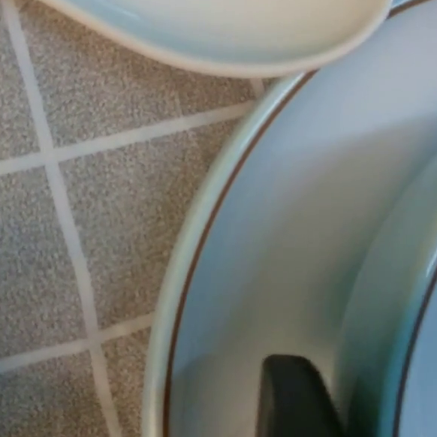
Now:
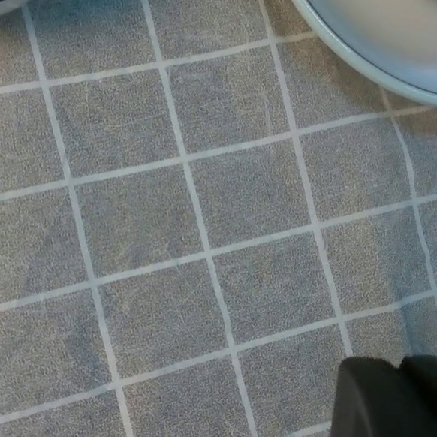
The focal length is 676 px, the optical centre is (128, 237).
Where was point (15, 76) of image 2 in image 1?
out of view
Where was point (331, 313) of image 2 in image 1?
out of view
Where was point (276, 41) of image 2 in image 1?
out of view
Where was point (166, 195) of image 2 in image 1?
out of view
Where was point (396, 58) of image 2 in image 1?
out of view
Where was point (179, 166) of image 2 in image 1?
out of view
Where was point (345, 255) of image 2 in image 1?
out of view
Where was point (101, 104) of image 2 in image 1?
out of view
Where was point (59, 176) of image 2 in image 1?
out of view
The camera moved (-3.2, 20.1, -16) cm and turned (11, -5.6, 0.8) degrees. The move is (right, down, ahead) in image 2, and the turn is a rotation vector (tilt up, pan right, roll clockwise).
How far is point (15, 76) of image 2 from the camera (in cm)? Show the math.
Same point in image 1: out of view, so can't triangulate
Depth ≈ 25.6 cm
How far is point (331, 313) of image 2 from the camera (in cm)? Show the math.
Same point in image 1: out of view, so can't triangulate
Depth ≈ 27.9 cm
